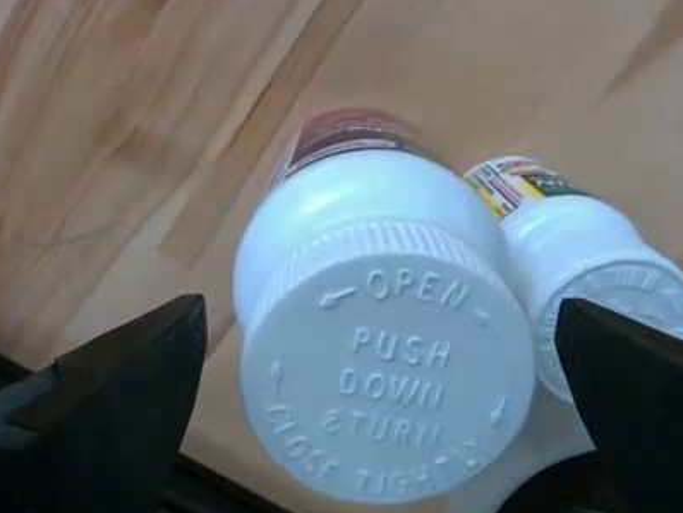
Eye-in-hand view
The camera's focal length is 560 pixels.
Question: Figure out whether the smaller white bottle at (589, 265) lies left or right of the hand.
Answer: right

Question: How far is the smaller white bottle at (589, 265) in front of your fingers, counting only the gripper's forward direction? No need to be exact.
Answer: 0.05 m

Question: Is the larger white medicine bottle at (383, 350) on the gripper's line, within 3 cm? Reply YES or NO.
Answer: YES

